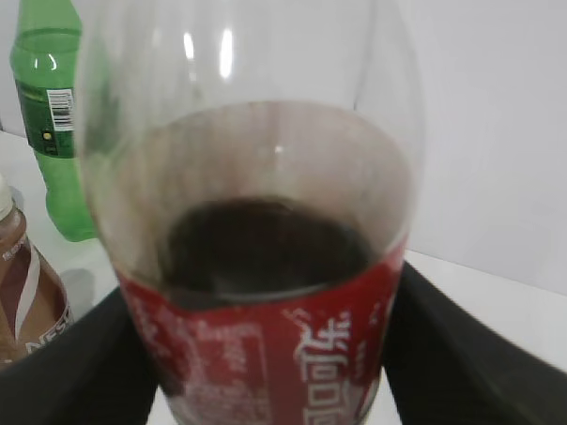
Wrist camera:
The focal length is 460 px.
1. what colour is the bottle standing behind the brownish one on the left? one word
green
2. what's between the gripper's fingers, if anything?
a clear bottle with a red label and dark liquid inside is between the fingers.
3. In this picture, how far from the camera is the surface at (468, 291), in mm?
roughly 396 millimeters
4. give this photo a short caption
close-up of bottles on a white surface
